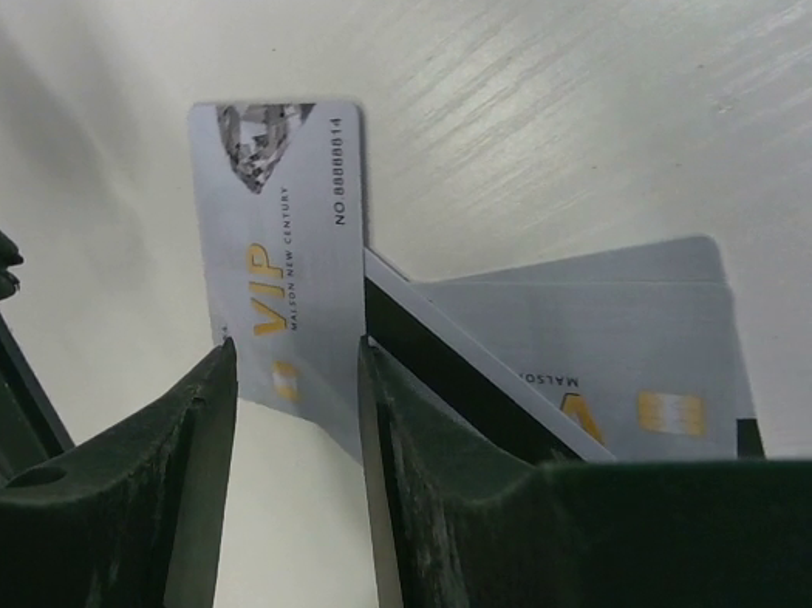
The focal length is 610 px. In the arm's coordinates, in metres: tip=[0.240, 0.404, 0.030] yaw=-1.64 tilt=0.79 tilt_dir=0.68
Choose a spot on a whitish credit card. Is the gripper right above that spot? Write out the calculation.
Whitish credit card: at (277, 166)
Going straight down, the gripper lands at: (329, 337)
Gap right in the picture ≈ -0.015 m
Gap up in the picture ≈ 0.044 m
Picture right, in the arm's axes = (cos(yaw), sin(yaw)) = (cos(-1.64), sin(-1.64)) = (-0.069, -0.998)
Picture up, in the arm's axes = (-sin(yaw), cos(yaw)) = (0.998, -0.069)
Move = gap right · picture right + gap up · picture up = -0.015 · (-0.069, -0.998) + 0.044 · (0.998, -0.069) = (0.045, 0.012) m
Target = tip + move = (0.240, 0.404) + (0.045, 0.012) = (0.285, 0.416) m
Distance to move = √(0.045² + 0.012²) = 0.047 m
Lined up (within 0.02 m)? 0.047 ≥ 0.02, so no
